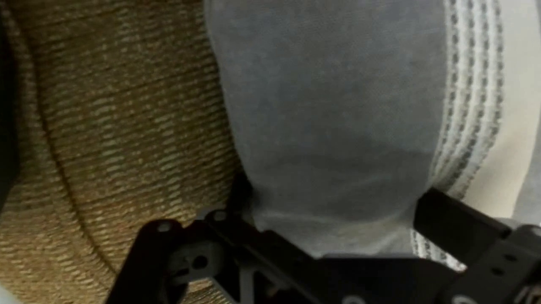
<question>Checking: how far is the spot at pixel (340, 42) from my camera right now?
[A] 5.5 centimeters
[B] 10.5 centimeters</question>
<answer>[B] 10.5 centimeters</answer>
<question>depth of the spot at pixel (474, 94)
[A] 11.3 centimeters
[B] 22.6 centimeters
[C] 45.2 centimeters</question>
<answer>[A] 11.3 centimeters</answer>
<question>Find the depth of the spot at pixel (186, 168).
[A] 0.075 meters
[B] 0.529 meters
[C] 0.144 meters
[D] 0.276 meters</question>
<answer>[C] 0.144 meters</answer>
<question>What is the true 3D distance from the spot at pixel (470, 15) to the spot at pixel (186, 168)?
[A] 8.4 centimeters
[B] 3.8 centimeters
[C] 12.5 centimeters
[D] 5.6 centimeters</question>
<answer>[C] 12.5 centimeters</answer>
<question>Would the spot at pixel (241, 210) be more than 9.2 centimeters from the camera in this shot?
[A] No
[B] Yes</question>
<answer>[B] Yes</answer>
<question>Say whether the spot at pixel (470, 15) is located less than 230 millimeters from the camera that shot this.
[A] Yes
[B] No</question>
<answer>[A] Yes</answer>
